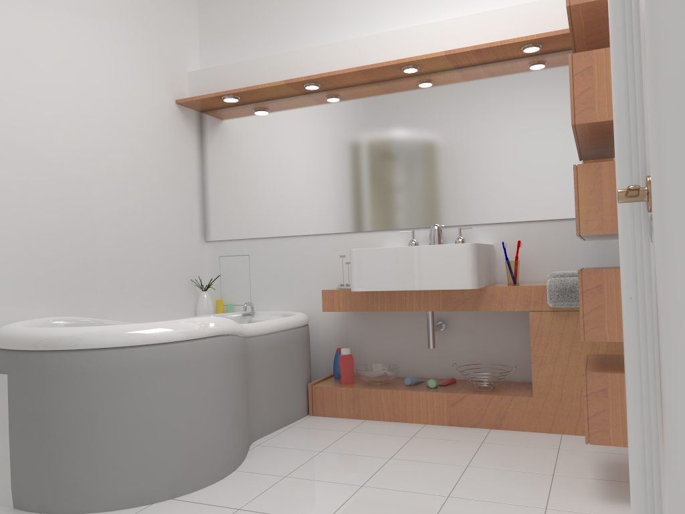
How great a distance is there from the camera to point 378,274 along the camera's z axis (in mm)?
2979

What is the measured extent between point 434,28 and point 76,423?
8.64 feet

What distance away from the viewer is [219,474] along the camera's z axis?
2.37 m

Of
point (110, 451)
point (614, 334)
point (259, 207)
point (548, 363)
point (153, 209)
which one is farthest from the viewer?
point (259, 207)

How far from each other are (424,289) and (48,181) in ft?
6.29

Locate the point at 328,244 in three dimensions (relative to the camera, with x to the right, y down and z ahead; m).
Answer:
(-0.09, -0.08, 3.69)

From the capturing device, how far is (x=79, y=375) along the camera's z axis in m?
2.10

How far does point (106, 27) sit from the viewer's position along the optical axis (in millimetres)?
3303

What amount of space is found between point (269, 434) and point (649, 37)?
2.86 metres

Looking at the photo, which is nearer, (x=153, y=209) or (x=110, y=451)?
(x=110, y=451)

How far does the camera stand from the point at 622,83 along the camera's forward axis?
1.19m

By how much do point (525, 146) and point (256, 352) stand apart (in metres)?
1.80

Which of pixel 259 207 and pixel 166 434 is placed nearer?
pixel 166 434

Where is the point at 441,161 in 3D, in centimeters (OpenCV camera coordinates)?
(57, -55, 340)

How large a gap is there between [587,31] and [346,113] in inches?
64.2

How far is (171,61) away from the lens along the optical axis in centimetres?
380

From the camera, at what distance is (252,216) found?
3903 mm

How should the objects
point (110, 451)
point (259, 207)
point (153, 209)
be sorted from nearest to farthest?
point (110, 451) → point (153, 209) → point (259, 207)

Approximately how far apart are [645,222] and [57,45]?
2933 millimetres

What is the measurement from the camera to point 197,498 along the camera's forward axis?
2.20m

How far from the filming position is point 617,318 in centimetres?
198

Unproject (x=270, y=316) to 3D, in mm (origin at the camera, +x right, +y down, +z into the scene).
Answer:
(-452, 372, 3727)

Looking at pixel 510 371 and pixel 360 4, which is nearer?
pixel 510 371
